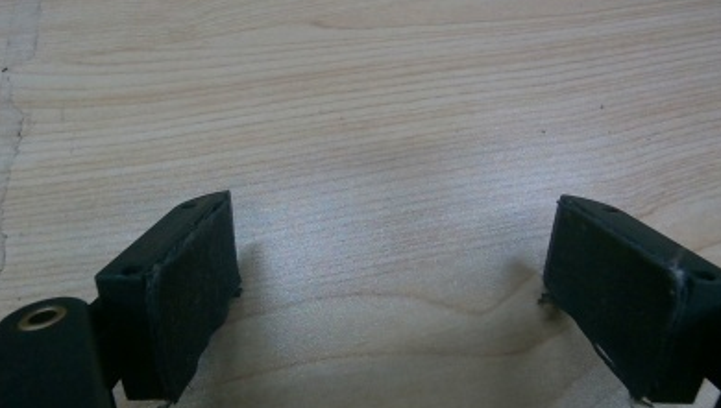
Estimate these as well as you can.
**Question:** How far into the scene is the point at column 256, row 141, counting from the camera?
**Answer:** 128 mm

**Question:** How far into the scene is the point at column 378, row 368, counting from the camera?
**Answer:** 100 mm

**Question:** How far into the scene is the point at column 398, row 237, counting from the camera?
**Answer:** 116 mm

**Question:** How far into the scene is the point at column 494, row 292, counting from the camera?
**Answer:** 109 mm

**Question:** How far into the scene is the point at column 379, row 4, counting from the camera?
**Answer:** 156 mm

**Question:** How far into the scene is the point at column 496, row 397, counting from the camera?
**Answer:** 98 mm

